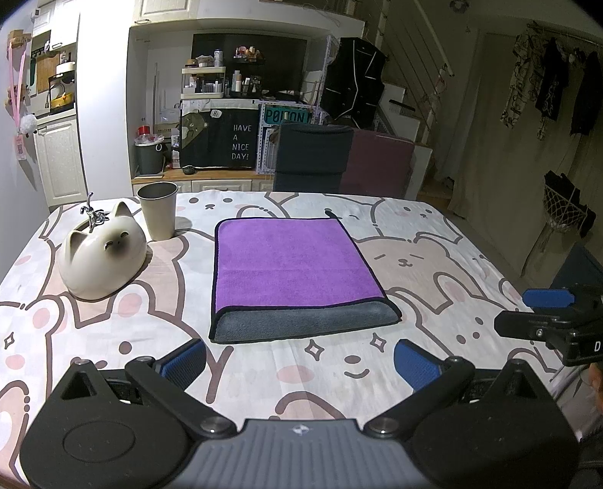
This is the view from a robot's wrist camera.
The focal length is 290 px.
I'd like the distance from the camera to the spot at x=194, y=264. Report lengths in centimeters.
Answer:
50 cm
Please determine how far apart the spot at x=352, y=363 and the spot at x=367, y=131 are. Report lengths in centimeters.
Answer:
203 cm
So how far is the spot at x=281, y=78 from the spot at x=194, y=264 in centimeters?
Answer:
227 cm
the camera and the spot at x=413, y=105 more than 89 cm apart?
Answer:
Yes
